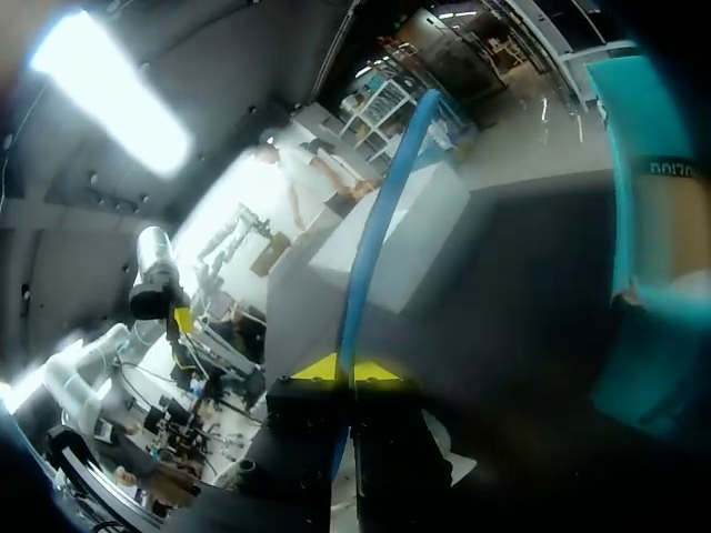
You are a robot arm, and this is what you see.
How far from the camera would you say the spot at pixel <397, 214> is?
A: 4.2 metres
B: 0.4 metres
C: 1.9 metres
D: 0.9 metres
B: 0.4 metres

Of the spot at pixel <270, 108> and the spot at pixel <403, 315>, which is a longer way from the camera?
A: the spot at pixel <403, 315>
B: the spot at pixel <270, 108>
B: the spot at pixel <270, 108>

Is the spot at pixel <211, 189> in excess of 3 metres from the lens?
A: Yes
B: No
A: Yes

What is the distance between the camera and the spot at pixel <227, 182>?
A: 8.0 metres
B: 5.5 metres
C: 2.7 metres
D: 3.8 metres
D: 3.8 metres

